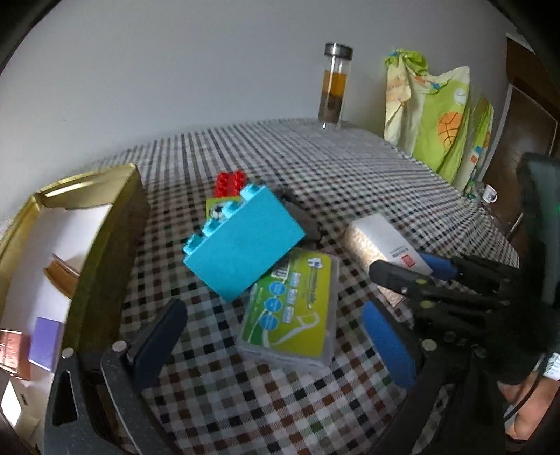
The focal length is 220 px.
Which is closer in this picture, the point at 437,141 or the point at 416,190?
the point at 416,190

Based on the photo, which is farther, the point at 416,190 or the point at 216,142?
the point at 216,142

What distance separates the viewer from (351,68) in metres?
0.41

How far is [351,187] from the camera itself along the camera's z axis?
259 mm

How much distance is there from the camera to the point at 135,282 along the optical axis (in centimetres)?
14.0

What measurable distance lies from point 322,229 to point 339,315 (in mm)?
87

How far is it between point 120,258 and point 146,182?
0.489ft

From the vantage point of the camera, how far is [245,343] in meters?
0.10

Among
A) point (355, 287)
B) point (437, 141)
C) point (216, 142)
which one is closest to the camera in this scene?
point (355, 287)

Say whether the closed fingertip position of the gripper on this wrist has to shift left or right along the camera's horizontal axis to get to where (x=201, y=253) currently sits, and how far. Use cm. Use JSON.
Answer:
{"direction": "left", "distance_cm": 4.0}

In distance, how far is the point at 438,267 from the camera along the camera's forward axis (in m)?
0.14

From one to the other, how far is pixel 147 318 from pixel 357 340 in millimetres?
144

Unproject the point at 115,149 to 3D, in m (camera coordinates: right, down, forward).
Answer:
(-0.320, -0.180, 0.315)

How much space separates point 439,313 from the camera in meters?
0.07

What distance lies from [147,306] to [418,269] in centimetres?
20.5

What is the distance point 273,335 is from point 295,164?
0.24m

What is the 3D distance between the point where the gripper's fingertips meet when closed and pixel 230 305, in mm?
32

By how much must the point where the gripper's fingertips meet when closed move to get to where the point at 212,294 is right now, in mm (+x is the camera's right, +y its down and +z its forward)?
(-43, 4, 12)

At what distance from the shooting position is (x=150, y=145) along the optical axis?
0.33 m

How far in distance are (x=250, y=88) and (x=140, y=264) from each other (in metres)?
0.41

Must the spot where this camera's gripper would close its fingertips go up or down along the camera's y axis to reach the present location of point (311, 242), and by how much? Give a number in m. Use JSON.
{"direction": "up", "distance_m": 0.032}

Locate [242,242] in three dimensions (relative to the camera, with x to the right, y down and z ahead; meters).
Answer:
(-0.017, 0.002, 0.115)

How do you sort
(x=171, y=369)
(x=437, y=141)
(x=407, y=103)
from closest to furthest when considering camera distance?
1. (x=171, y=369)
2. (x=407, y=103)
3. (x=437, y=141)

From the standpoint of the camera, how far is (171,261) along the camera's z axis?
15.9 centimetres

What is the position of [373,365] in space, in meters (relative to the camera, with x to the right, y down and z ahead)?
(0.065, 0.083, 0.112)

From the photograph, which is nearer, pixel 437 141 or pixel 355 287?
pixel 355 287

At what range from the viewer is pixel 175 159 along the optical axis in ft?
0.94
